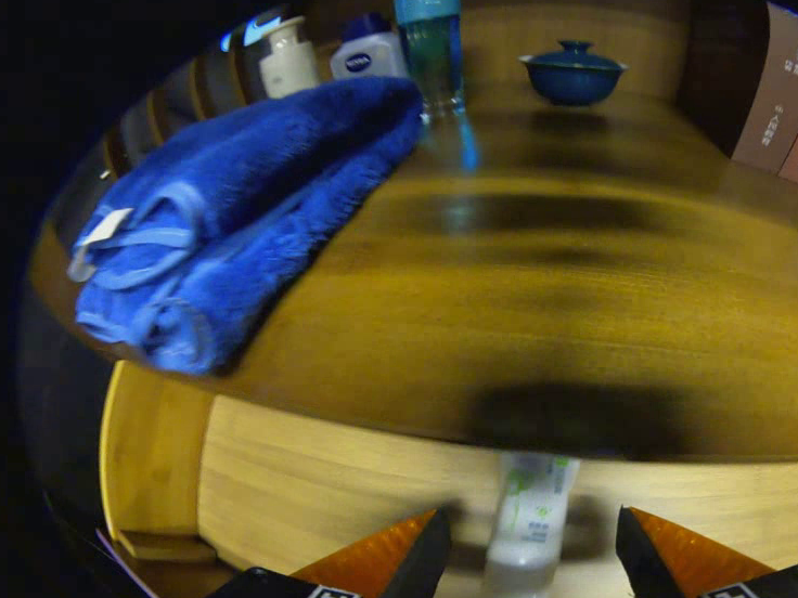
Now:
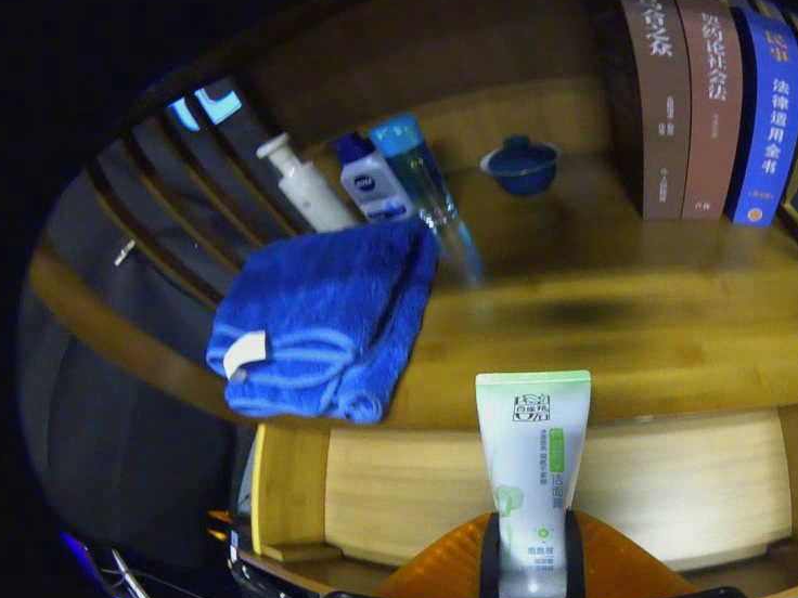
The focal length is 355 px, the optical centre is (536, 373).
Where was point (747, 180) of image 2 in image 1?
out of view
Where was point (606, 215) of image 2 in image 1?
[678, 142]
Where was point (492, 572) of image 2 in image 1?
on the gripper
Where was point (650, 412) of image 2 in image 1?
[780, 442]
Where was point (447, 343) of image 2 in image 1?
[385, 245]
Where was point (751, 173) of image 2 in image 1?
out of view
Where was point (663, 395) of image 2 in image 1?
out of view
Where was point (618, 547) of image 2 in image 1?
on the gripper
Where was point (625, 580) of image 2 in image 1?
on the gripper
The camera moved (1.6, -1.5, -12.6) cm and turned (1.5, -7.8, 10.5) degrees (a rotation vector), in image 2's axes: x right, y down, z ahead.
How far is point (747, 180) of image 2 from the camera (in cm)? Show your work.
Match in image 1: out of view, so can't triangulate
Depth by eye: about 19.6 cm
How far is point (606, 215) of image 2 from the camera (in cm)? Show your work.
Match in image 1: (678, 142)
Lens distortion: too large to triangulate
Depth by eye: about 28.0 cm
